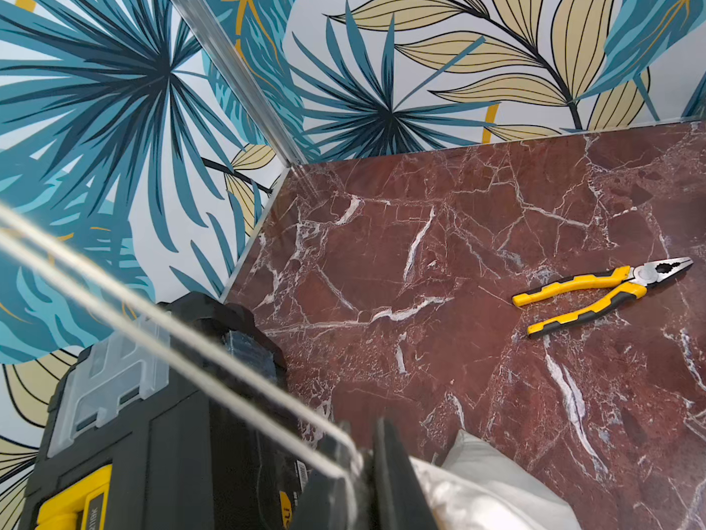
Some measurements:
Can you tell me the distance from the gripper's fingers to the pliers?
That's about 15.4 inches.
